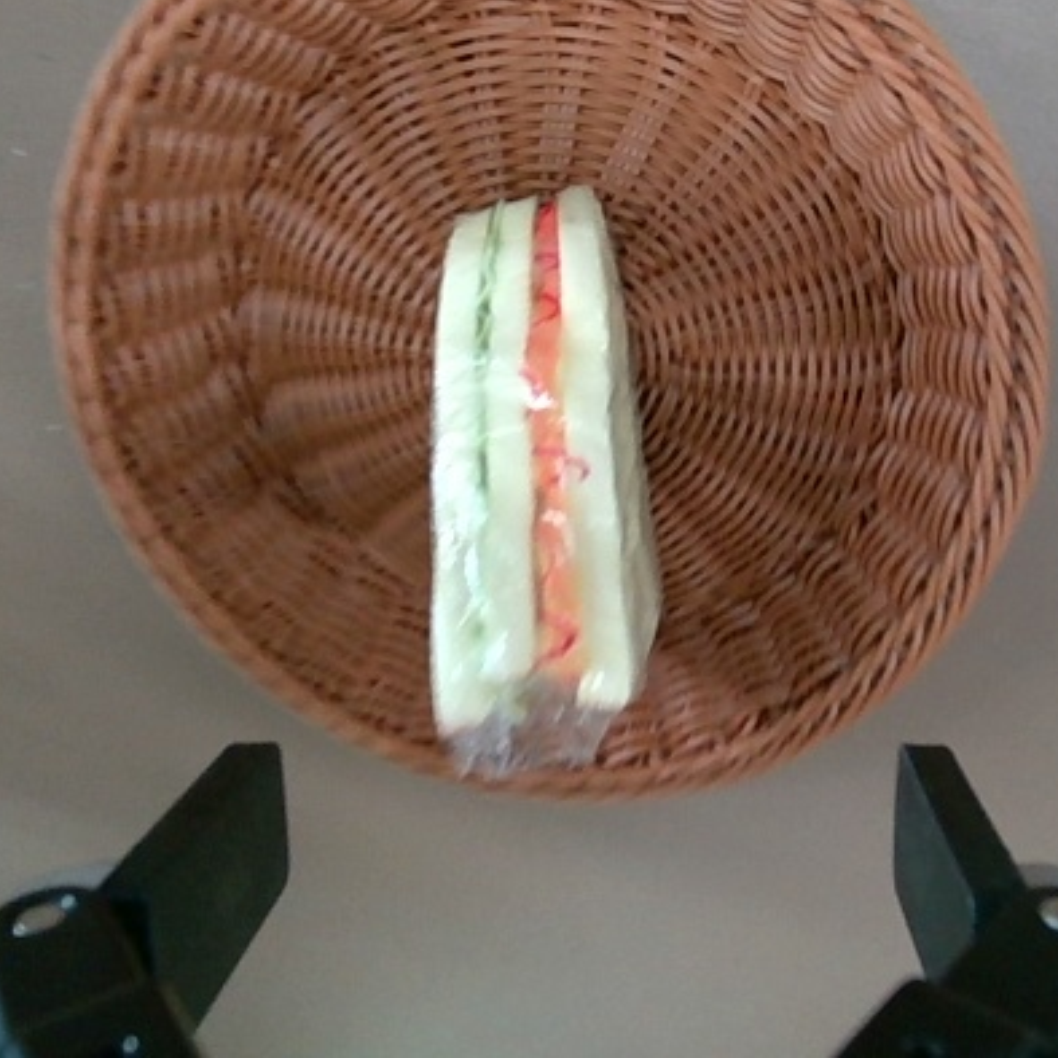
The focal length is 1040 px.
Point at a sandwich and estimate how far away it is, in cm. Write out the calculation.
Position in the image: (533, 471)
Endpoints: (545, 200), (545, 763)
Size in the image = 763 - 200 = 563 px
Physical size: about 15.6 cm
Depth = focal length * physical size / size in the image = 1040 * 15.6 / 563 = 28.8 cm
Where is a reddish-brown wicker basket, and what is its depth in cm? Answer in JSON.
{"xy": [844, 388], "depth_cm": 33.9}
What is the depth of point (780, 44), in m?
0.29
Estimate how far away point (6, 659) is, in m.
0.43
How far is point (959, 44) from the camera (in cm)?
31.1
